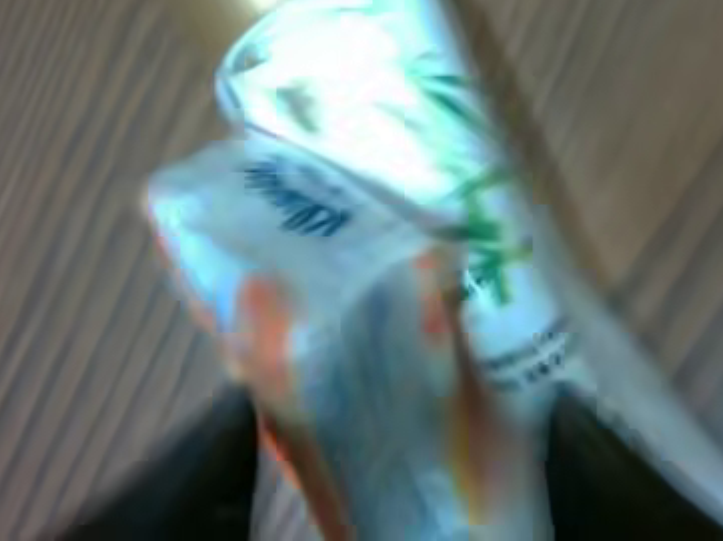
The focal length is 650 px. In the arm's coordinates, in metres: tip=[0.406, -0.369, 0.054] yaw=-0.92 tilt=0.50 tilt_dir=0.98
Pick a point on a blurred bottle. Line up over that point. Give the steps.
Blurred bottle: at (363, 81)
Spot straight below the gripper: (445, 334)
Offset right in the picture ≈ -0.012 m
Offset up in the picture ≈ 0.055 m
Picture right, in the arm's axes = (cos(yaw), sin(yaw)) = (cos(-0.92), sin(-0.92)) = (0.606, -0.796)
Picture up, in the arm's axes = (-sin(yaw), cos(yaw)) = (0.796, 0.606)
Move = offset right × picture right + offset up × picture up = -0.012 × (0.606, -0.796) + 0.055 × (0.796, 0.606) = (0.037, 0.043) m
Goal = tip + move = (0.406, -0.369) + (0.037, 0.043) = (0.443, -0.326) m
Length of the move = √(0.037² + 0.043²) = 0.057 m
Already lined up (within 0.02 m)? 0.057 ≥ 0.02, so no
